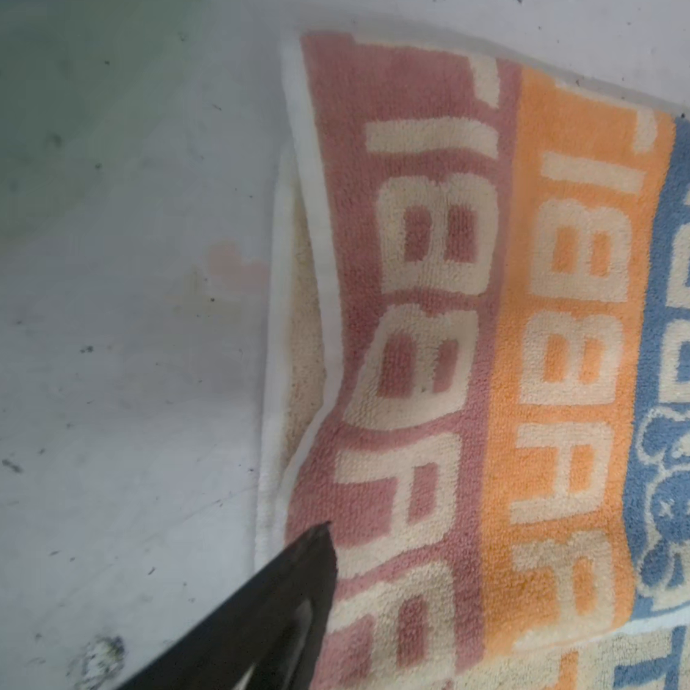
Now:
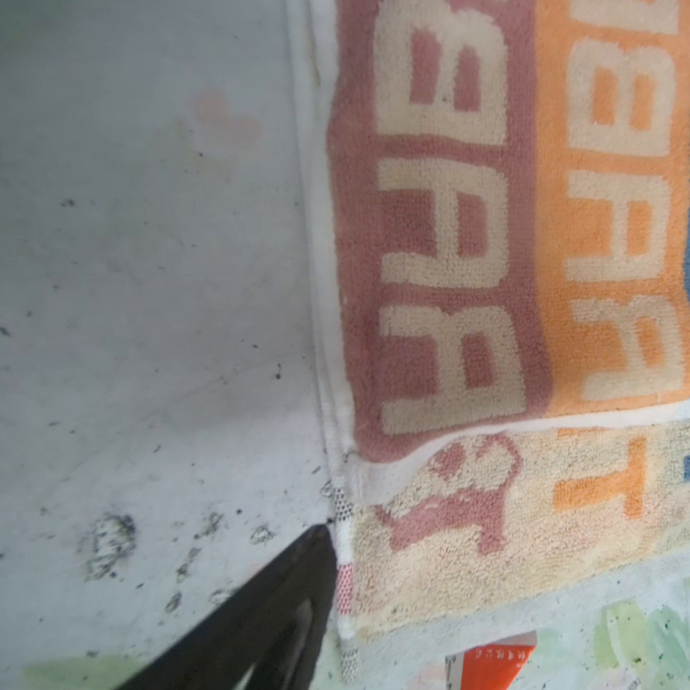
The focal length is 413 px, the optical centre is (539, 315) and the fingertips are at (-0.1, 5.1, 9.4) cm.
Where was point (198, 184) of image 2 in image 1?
[208, 326]
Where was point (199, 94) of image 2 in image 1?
[214, 247]
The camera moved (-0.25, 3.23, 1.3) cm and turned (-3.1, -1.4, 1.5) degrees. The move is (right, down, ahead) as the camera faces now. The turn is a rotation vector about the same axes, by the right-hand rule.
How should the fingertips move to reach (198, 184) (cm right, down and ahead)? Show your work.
Match in image 1: (208, 326)
Lens distortion: small
With the camera's turn undone = (208, 326) rotated by (3.1, 1.4, -1.5) degrees = (225, 312)
Shift in y = 312 - 184 = 128 px
Pixels from centre = 312 - 315 = -3 px
Depth = (focal length * move down - pixels from centre * move ahead) / shift = (413 * 3.23 - (-3) * 1.3) / 128 = (1333.99 - (-3.9)) / 128 = 1337.89 / 128 = 10.5 cm
Right of the camera ~ -8.7 cm
Down from the camera ~ -3.1 cm
Offset = (right, down, depth) - fingertips = (-8.7, -3.1, 10.5) - (-0.1, 5.1, 9.4) = (-8.6, -8.2, 1.1) cm
Between the fingers? no
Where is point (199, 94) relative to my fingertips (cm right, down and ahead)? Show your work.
Match in image 1: (214, 247)
Lens distortion: small
With the camera's turn undone = (214, 247) rotated by (3.1, 1.4, -1.5) degrees = (225, 234)
Shift in y = 234 - 94 = 140 px
Pixels from centre = 234 - 315 = -81 px
Depth = (focal length * move down - pixels from centre * move ahead) / shift = (413 * 3.23 - (-81) * 1.3) / 140 = (1333.99 - (-105.3)) / 140 = 1439.29 / 140 = 10.3 cm
Right of the camera ~ -8.5 cm
Down from the camera ~ -5.2 cm
Offset = (right, down, depth) - fingertips = (-8.5, -5.2, 10.3) - (-0.1, 5.1, 9.4) = (-8.4, -10.3, 0.9) cm
Between the fingers? no
